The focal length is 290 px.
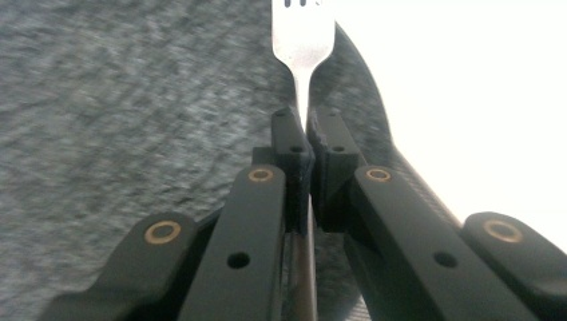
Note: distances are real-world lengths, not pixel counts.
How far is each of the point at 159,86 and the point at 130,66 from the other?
1.6 centimetres

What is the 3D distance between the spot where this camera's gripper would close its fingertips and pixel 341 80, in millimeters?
53

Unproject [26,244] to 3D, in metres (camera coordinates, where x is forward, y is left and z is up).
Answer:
(0.127, 0.114, -0.037)

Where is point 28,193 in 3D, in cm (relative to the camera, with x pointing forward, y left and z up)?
(12.9, 11.5, -1.5)

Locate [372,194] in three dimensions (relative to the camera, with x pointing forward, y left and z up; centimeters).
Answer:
(7.2, -2.2, -0.8)

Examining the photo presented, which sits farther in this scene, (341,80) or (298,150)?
(341,80)

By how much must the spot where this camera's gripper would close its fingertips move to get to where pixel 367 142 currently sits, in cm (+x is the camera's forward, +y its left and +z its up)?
(3.1, -3.5, 0.4)

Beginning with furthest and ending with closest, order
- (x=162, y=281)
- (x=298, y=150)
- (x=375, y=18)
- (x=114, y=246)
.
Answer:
1. (x=375, y=18)
2. (x=114, y=246)
3. (x=298, y=150)
4. (x=162, y=281)

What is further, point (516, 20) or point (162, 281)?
point (516, 20)

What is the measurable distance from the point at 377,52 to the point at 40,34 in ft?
0.546

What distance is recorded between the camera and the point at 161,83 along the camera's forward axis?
13.8 cm

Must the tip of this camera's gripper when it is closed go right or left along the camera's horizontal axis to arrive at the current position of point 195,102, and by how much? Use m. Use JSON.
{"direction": "left", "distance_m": 0.047}

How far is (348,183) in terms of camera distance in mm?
86

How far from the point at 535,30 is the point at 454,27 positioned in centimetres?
5.0

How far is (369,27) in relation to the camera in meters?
0.163

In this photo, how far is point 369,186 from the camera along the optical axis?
0.075m

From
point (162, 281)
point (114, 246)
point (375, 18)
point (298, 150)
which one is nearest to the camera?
point (162, 281)

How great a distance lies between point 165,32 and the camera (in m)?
0.137

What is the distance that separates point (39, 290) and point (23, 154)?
6.1cm

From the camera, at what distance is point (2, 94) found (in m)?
0.130

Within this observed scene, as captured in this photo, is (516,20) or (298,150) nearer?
(298,150)

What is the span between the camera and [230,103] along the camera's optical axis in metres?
0.140

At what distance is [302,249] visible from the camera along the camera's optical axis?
0.315 ft

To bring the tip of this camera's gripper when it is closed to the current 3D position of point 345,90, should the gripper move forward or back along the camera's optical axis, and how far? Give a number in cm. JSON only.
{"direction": "forward", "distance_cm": 3.3}

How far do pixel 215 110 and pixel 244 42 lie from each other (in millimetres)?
36

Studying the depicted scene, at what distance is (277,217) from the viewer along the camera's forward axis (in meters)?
0.065

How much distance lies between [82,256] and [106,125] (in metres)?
0.061
